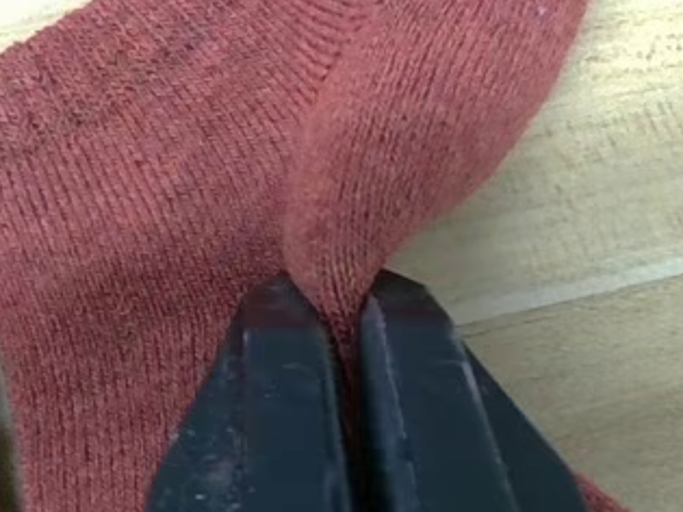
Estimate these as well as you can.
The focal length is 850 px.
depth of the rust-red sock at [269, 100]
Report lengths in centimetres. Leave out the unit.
10.4
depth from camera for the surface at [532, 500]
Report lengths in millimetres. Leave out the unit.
67
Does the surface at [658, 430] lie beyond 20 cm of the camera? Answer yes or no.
No
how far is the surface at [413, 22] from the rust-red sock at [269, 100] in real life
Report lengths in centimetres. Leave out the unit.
2.0
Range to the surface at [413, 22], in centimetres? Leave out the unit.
9.8
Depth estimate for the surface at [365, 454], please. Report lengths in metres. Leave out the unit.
0.074
